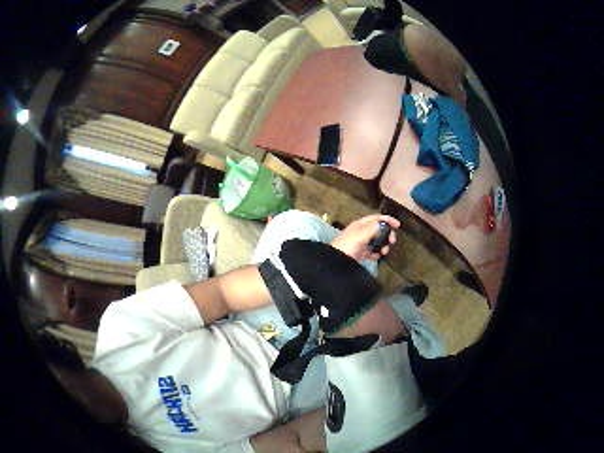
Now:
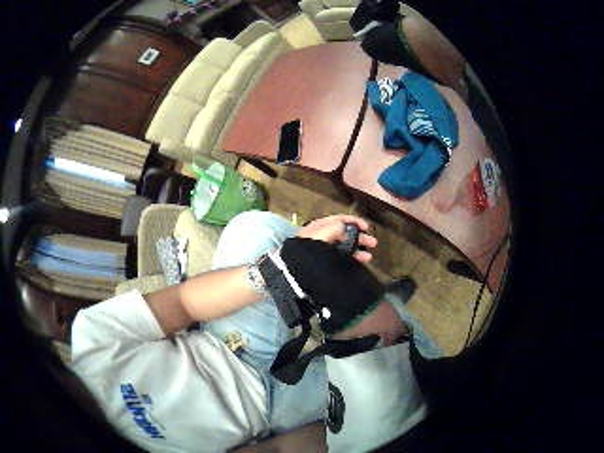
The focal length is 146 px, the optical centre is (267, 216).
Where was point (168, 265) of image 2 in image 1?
[196, 254]
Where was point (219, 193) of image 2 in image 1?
[252, 188]
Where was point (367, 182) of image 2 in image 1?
[400, 193]
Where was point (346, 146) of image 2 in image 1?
[384, 156]
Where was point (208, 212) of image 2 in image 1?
[238, 205]
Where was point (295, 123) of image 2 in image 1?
[334, 127]
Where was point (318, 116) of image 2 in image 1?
[356, 122]
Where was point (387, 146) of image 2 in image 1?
[421, 162]
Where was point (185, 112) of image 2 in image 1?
[211, 104]
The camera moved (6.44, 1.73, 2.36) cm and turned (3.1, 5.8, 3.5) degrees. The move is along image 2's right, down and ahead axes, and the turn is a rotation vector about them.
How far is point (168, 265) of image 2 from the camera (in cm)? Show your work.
In image 1: (196, 254)
Lens distortion: too large to triangulate
Estimated depth ≈ 54.7 cm
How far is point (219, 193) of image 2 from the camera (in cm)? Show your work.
In image 1: (252, 188)
Lens distortion: small
With the camera's turn undone = (252, 188) rotated by (-3.1, -5.8, -3.5) degrees = (236, 197)
Disparity in x = 236 − 219 = 17 px
Pixels from centre = 236 − 267 = -31 px
Depth = (focal length × move right − pixels from centre × move ahead) ÷ disparity = (146 × 6.44 − (-31) × 2.36) ÷ 17 = (940.24 − (-73.16)) ÷ 17 = 1013.4 ÷ 17 = 59.6 cm
